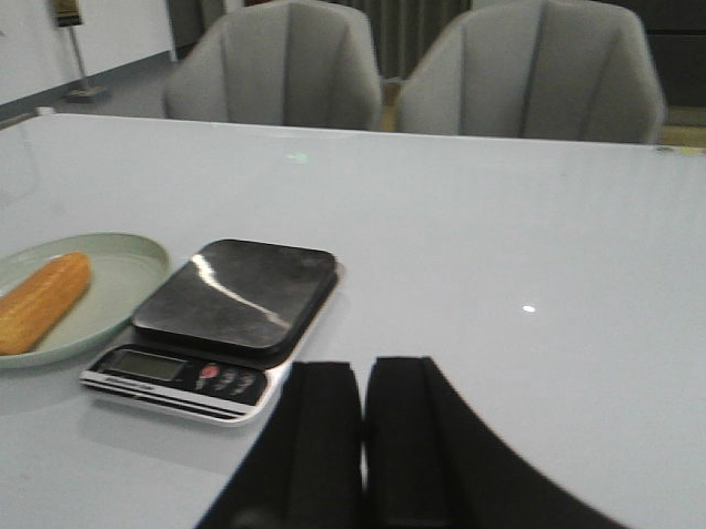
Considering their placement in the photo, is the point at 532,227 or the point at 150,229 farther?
the point at 150,229

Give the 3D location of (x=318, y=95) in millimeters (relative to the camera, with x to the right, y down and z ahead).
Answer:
(-78, -376, 1209)

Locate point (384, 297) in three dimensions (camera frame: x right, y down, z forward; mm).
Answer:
(29, 31, 509)

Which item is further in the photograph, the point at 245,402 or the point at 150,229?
the point at 150,229

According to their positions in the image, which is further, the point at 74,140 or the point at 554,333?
the point at 74,140

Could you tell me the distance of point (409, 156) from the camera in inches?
32.12

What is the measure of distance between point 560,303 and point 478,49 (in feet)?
2.529

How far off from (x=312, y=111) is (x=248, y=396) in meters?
0.955

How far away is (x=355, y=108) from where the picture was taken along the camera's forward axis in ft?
3.696

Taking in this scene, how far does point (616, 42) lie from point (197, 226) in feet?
2.713

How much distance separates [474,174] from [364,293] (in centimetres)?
31.6

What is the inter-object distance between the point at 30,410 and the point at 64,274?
134 millimetres

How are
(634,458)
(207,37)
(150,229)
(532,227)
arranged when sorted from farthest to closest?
1. (207,37)
2. (150,229)
3. (532,227)
4. (634,458)

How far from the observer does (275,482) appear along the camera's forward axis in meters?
0.077

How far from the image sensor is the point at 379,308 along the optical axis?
49.6 centimetres

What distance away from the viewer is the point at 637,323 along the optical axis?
466 mm

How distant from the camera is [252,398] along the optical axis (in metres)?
0.378

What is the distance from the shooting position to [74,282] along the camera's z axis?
1.649 ft

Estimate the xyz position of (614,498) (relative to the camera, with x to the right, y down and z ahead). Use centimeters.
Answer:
(15.5, 13.9, 33.1)

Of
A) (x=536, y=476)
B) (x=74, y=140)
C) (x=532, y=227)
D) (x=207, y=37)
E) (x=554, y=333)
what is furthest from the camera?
(x=207, y=37)

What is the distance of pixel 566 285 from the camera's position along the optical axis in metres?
0.515

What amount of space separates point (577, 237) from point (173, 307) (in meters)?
0.417

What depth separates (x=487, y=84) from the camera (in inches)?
43.86
